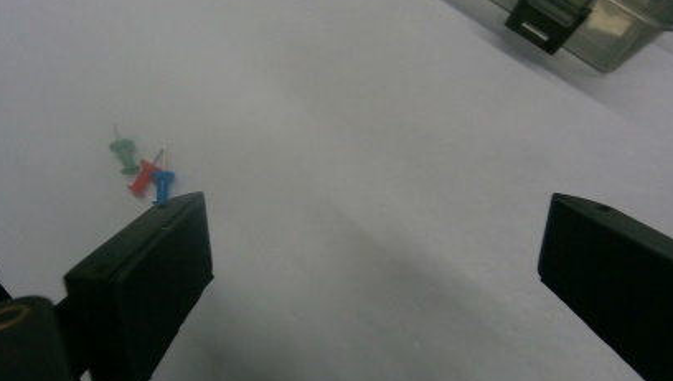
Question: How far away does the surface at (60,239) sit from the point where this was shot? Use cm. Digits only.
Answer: 14.1

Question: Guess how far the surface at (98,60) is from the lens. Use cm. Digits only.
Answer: 16.5

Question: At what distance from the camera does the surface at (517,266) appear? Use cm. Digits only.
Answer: 13.9

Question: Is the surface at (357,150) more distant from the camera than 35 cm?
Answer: No.

